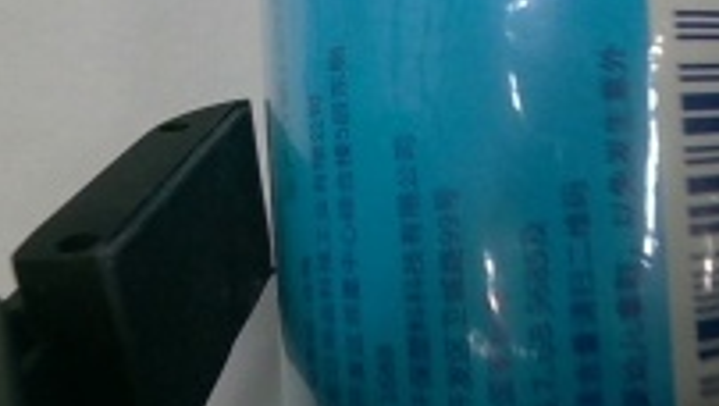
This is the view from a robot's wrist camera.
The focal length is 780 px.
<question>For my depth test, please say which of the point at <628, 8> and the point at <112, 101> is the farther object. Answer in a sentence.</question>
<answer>Given the point at <628, 8> and the point at <112, 101>, the farther one from the lens is the point at <112, 101>.</answer>
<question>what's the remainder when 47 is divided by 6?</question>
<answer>The remainder is 5</answer>
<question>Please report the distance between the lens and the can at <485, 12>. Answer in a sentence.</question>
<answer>The can at <485, 12> appears at a camera distance of 66 millimetres.</answer>
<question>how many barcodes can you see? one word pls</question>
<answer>One</answer>
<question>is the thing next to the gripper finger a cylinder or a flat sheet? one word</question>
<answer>Cylinder</answer>
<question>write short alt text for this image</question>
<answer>A dark gripper finger beside a shiny blue cylindrical package with printed text and a barcode.</answer>
